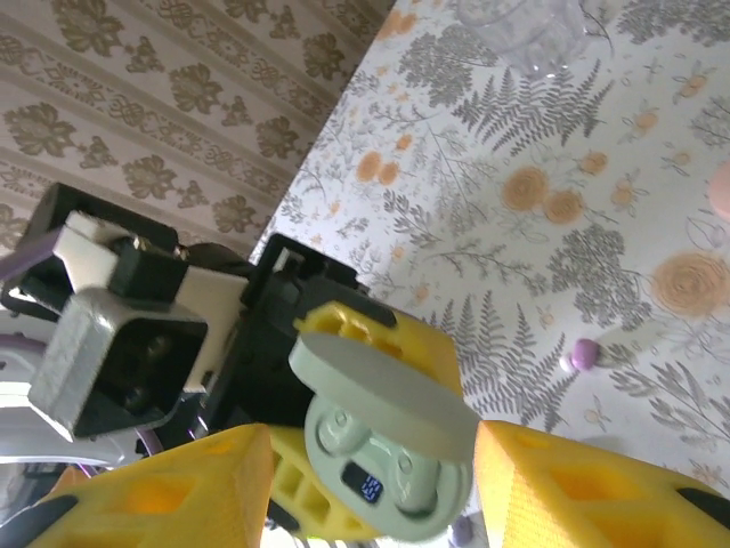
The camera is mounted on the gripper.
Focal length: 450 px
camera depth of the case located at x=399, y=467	13.0 cm
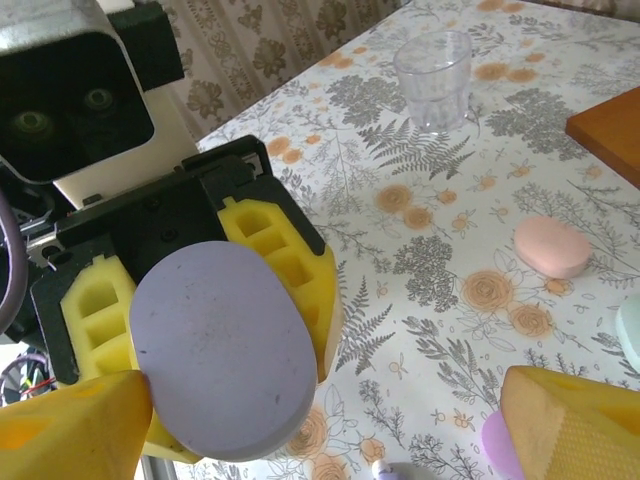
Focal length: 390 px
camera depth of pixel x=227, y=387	9.2 cm
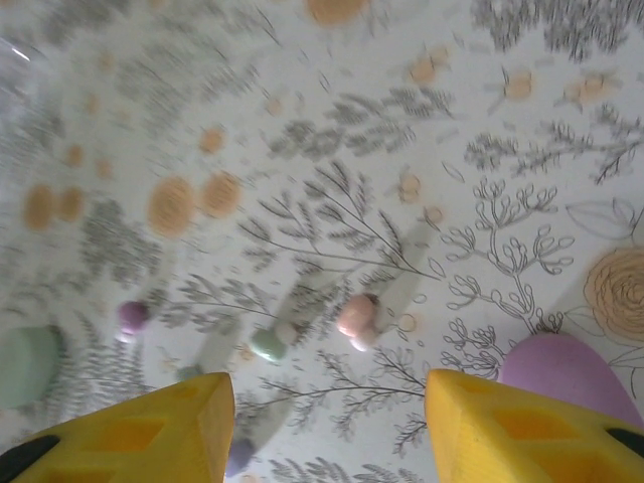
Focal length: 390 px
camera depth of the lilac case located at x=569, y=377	14.4 cm
